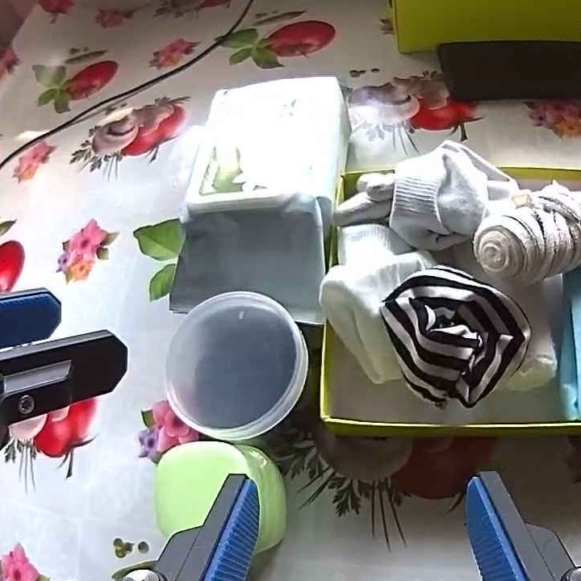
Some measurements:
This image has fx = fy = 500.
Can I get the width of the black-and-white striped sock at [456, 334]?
65 millimeters.

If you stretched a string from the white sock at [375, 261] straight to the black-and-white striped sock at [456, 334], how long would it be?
58 millimeters.

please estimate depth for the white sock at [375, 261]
242 millimeters.

